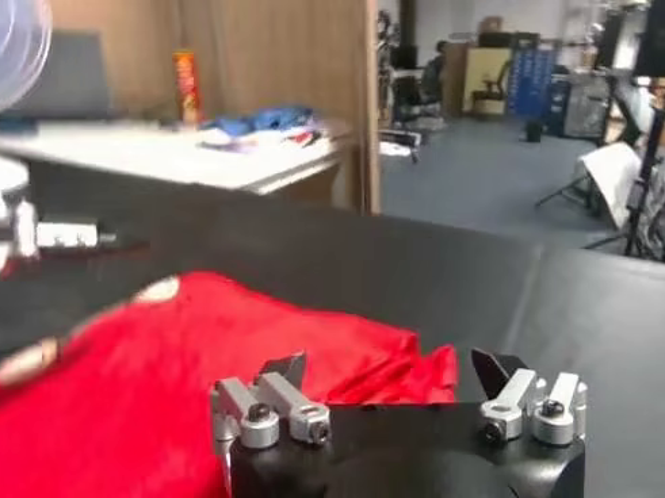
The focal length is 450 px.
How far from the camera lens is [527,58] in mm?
6078

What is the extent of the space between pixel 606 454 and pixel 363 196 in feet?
3.385

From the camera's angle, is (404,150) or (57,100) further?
(404,150)

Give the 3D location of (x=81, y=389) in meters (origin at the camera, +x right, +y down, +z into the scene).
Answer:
(-0.149, 0.084, 0.276)

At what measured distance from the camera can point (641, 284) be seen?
1.360 ft

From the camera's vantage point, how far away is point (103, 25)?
140.5 centimetres

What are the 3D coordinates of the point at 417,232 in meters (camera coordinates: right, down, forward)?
(0.109, -0.021, 0.560)

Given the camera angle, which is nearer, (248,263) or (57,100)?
(248,263)

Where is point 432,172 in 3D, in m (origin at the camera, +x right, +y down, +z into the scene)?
(0.900, -0.683, 3.939)

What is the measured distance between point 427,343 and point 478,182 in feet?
11.589

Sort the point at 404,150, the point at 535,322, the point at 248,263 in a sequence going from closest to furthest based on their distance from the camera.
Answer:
the point at 535,322 → the point at 248,263 → the point at 404,150

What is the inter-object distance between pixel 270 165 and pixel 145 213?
35.5cm

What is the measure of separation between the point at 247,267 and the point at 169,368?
20.3 centimetres

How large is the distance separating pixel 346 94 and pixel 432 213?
1.672 metres

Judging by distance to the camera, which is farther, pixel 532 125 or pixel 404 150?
pixel 532 125

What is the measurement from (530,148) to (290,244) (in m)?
4.882

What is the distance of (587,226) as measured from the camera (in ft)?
8.662

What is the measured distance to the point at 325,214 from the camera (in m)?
0.628

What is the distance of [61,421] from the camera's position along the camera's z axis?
10.09 inches

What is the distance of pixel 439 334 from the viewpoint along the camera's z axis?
1.176 feet

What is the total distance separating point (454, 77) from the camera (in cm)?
646.7

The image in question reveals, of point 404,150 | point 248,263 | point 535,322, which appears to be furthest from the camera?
point 404,150

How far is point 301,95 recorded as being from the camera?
1491 mm
